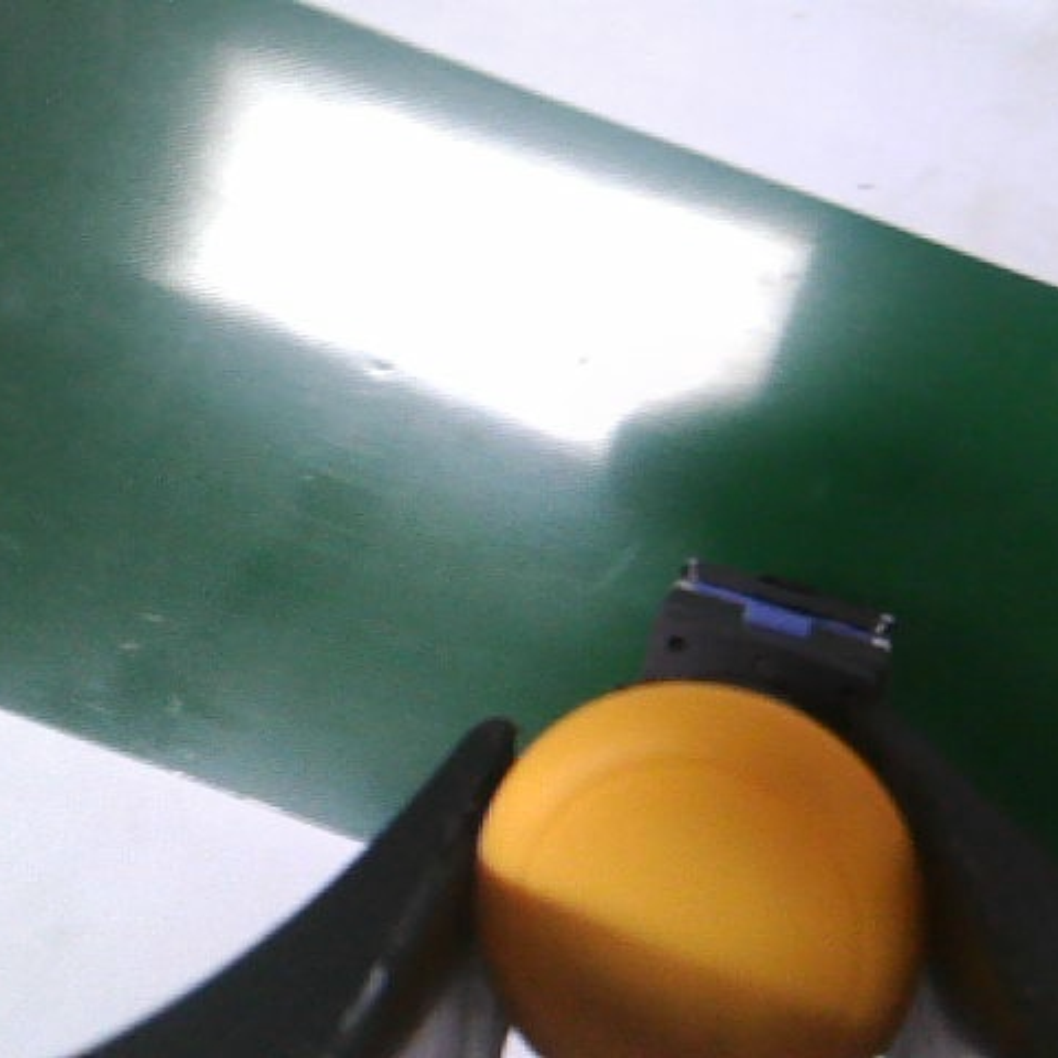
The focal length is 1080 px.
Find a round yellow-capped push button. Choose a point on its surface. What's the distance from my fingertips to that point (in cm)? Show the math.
Where the fingertips would meet: at (702, 801), depth ≈ 11.7 cm
Round yellow-capped push button: at (697, 867), depth ≈ 8.7 cm
Forward = object depth − fingertip depth = 8.7 − 11.7 = -3.0 cm
Right of the fingertips ≈ -0.1 cm
Down from the fingertips ≈ -0.3 cm
Total distance = √(forward² + right² + down²) = √((-3.0)² + (-0.1)² + (-0.3)²) = 3.0 cm
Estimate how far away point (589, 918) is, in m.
0.088
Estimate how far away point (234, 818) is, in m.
0.293
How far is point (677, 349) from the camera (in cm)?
21.1
